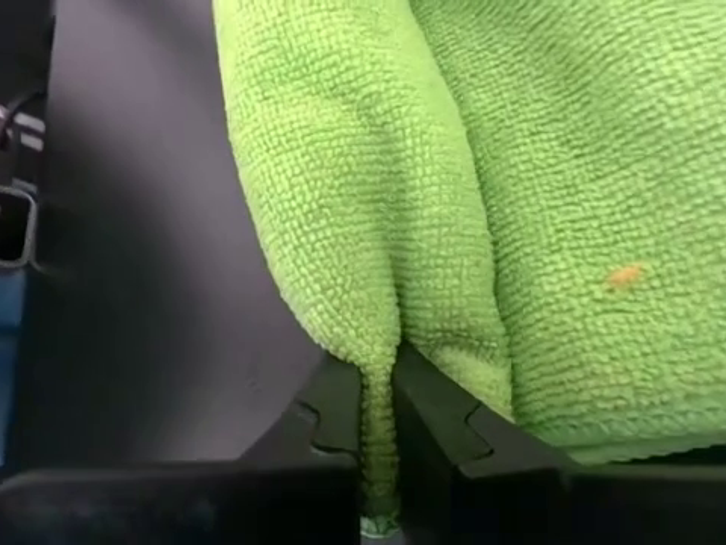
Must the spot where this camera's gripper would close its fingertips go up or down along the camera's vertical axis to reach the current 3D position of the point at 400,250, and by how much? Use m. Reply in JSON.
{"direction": "up", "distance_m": 0.024}

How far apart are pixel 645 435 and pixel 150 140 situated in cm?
21.2

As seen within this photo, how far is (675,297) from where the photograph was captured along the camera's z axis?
0.311 ft

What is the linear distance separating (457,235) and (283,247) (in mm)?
36

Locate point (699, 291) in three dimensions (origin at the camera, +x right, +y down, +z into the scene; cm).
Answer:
(6.1, 0.3, 9.3)

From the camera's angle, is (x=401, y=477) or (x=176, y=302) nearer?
(x=401, y=477)

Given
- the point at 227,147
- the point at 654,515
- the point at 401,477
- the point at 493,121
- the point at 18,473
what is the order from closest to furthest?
the point at 654,515 < the point at 401,477 < the point at 493,121 < the point at 227,147 < the point at 18,473

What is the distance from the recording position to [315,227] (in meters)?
0.099

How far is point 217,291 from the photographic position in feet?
0.565

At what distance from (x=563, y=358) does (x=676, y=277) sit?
0.025 m

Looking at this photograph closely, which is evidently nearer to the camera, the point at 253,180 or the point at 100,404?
the point at 253,180

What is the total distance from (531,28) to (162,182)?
15.4 centimetres

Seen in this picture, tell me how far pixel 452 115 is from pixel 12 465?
29.6cm

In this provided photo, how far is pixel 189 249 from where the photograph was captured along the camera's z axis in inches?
7.32

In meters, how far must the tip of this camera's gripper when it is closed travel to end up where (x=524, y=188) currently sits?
0.051

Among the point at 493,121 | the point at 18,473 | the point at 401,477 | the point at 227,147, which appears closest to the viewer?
the point at 401,477

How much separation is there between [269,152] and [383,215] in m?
0.028

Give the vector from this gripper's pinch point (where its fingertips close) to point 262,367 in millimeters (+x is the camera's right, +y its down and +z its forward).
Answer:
(-35, 11, 44)

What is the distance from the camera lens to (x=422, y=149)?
10.6 cm

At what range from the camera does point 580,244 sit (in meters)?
0.105

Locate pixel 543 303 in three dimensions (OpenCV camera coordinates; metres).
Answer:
(0.038, 0.007, 0.105)

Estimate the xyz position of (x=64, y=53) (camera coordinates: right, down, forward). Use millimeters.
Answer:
(-183, -134, 286)

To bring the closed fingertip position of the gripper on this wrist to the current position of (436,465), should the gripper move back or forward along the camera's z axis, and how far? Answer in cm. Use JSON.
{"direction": "back", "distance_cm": 4.3}

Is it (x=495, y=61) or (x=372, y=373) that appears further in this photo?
(x=495, y=61)

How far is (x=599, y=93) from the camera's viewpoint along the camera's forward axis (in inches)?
4.21

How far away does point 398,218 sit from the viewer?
0.348 feet

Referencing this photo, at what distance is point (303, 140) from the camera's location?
0.102 metres
